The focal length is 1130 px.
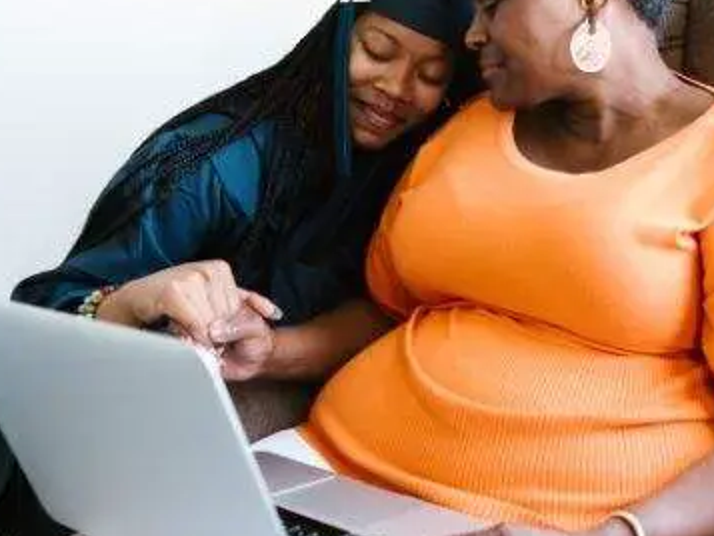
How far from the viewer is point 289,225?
1389 millimetres

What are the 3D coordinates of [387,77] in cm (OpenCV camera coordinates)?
(4, -23, 133)

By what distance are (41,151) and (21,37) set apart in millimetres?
204

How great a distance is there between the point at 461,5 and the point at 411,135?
19 centimetres

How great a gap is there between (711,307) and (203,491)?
51 cm

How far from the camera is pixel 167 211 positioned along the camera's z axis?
1.33m

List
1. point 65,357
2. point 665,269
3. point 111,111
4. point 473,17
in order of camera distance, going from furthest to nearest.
1. point 111,111
2. point 473,17
3. point 665,269
4. point 65,357

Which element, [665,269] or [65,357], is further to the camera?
[665,269]

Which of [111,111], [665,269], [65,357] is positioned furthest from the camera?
[111,111]

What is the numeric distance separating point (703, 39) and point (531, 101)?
281 mm

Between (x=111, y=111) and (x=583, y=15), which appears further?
(x=111, y=111)

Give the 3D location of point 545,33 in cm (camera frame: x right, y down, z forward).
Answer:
(20, -25, 116)

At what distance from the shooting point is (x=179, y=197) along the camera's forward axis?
1.33 m

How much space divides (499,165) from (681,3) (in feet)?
1.18

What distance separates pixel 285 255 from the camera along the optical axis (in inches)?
54.6

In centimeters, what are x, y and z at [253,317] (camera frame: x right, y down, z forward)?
(-11, 5, 123)

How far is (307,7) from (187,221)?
2.36 ft

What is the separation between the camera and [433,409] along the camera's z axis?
1.13 metres

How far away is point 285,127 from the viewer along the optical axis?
138 cm

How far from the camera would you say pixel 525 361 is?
1.12 m

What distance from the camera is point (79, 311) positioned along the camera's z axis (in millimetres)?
1266

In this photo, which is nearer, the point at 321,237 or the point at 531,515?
the point at 531,515

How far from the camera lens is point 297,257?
4.57ft
